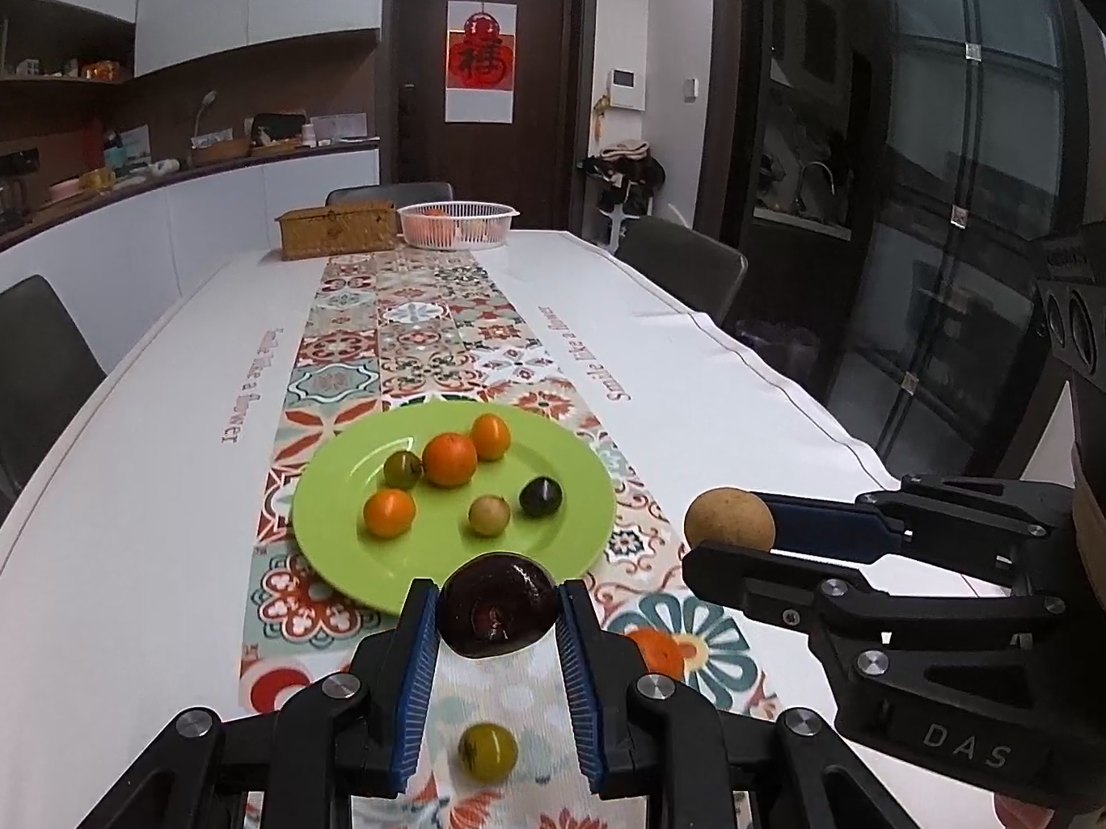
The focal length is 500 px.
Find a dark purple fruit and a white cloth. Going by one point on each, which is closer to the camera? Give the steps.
Dark purple fruit: at (497, 603), depth ≈ 10.9 cm
White cloth: at (99, 565), depth ≈ 27.7 cm
Depths: 10.9 < 27.7
Closer: dark purple fruit
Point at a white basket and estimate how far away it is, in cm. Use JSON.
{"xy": [457, 224], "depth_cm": 91.6}
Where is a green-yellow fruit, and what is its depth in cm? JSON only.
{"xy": [487, 751], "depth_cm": 19.0}
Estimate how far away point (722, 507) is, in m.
0.134
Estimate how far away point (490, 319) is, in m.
0.635
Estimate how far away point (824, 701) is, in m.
0.220
